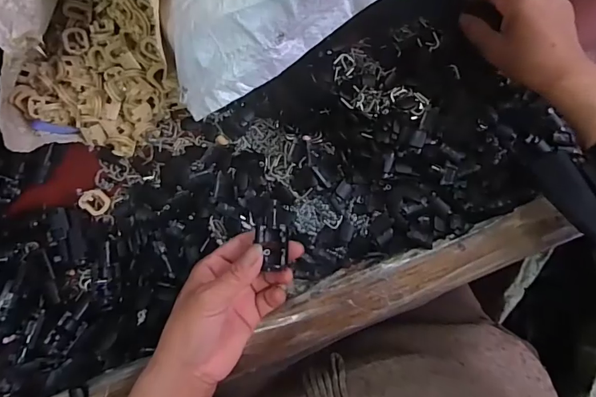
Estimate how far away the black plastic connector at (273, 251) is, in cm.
33.1
